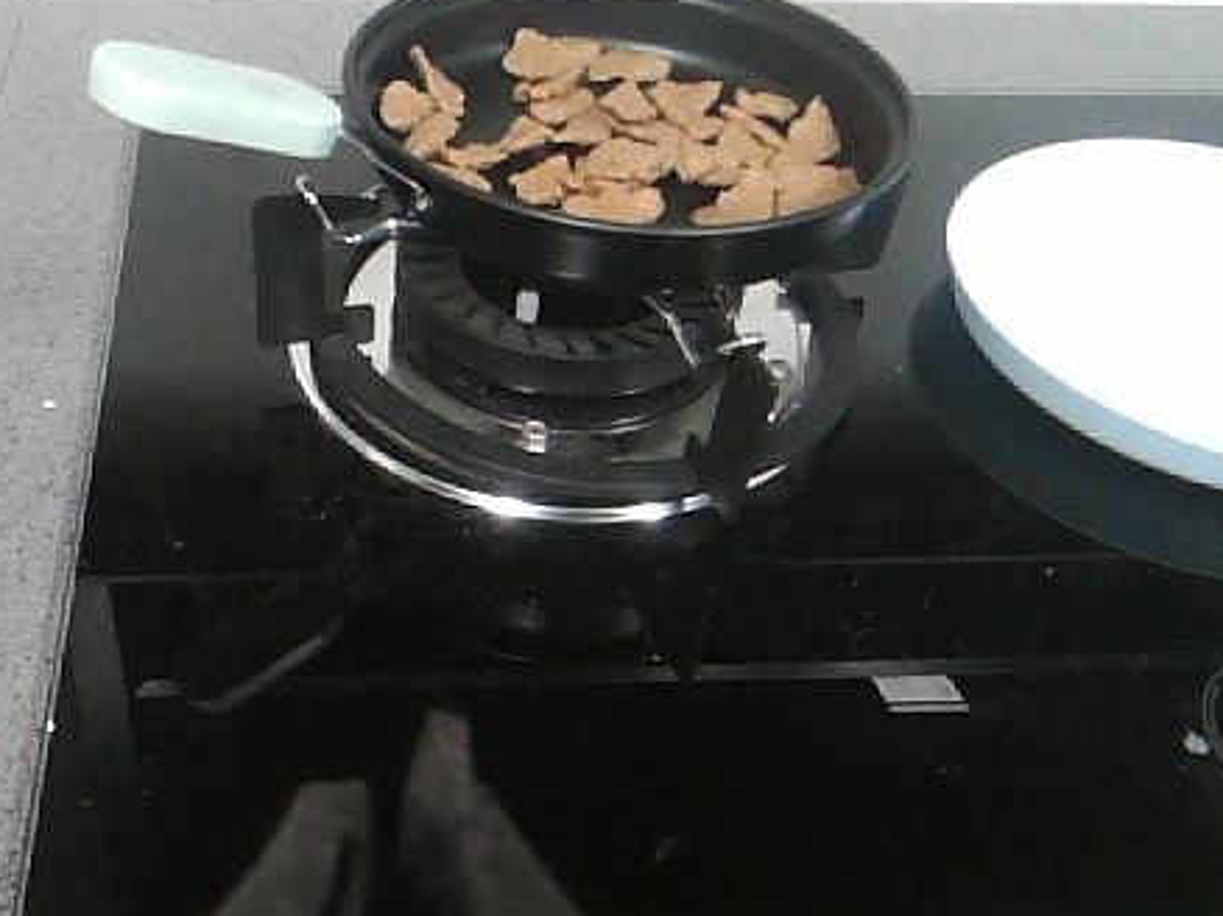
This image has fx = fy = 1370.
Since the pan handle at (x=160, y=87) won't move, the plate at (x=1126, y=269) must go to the left in the image to meet it.
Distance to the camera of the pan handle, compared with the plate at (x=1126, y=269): closer.
